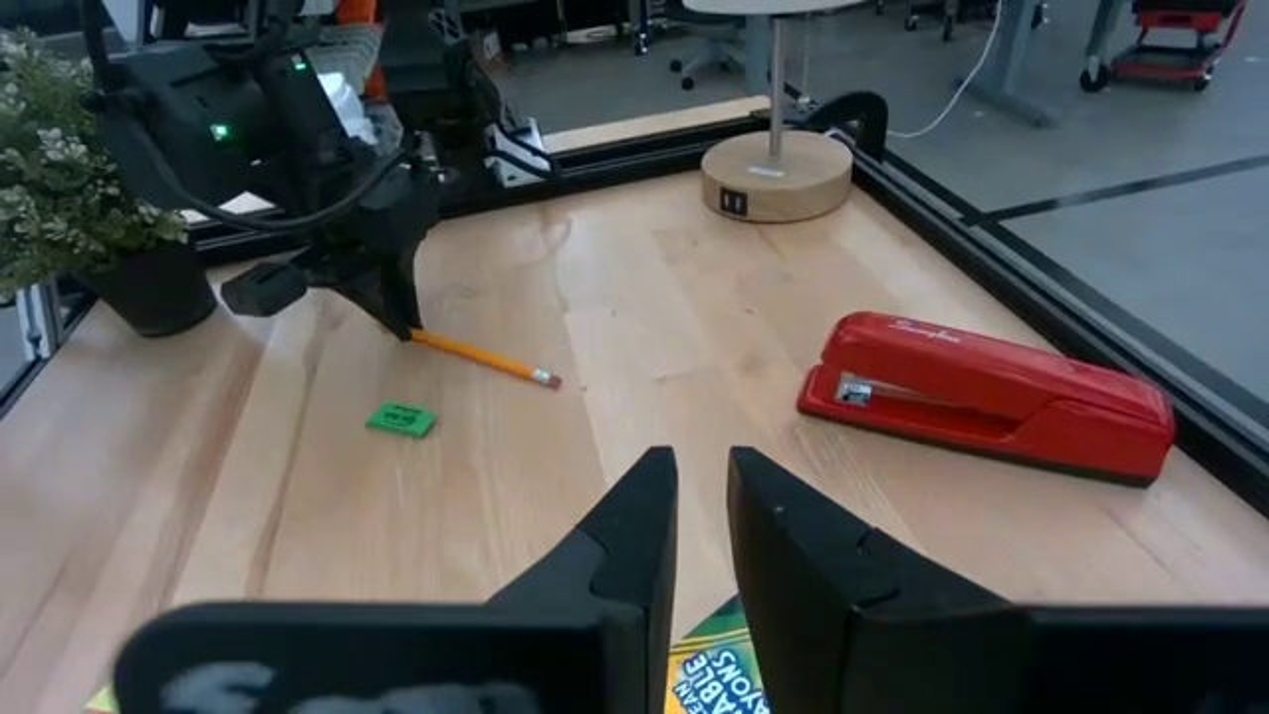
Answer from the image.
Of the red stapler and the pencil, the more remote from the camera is the pencil.
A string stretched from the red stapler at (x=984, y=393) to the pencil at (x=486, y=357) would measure 12 inches.
